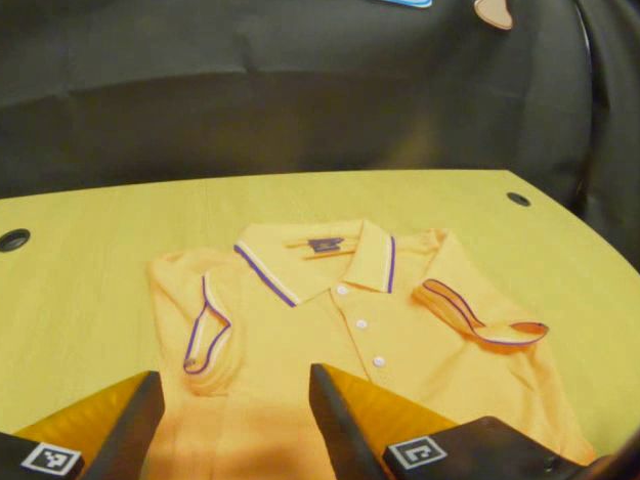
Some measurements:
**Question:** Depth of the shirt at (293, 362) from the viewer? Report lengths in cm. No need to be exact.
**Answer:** The depth is 23 cm.

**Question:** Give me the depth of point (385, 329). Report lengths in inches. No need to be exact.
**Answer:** 11 in or so.

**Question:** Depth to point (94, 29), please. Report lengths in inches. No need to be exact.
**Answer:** Roughly 12 in.

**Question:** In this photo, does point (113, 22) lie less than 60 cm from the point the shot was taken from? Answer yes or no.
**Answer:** Yes

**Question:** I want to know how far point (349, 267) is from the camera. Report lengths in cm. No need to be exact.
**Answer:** Roughly 33 cm.

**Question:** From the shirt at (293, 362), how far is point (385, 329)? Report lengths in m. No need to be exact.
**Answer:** Around 0.09 m, point to point.

